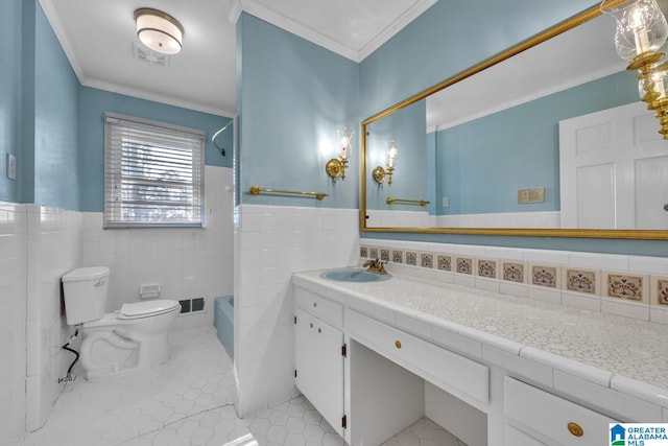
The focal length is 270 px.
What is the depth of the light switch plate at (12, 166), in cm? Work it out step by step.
Opposite edges: (11, 153), (11, 179)
True size ≈ 13.5 cm
Size in the image = 179 − 153 = 26 px
Depth = focal length × true size ÷ size in the image = 270 × 13.5 ÷ 26 = 140.2 cm
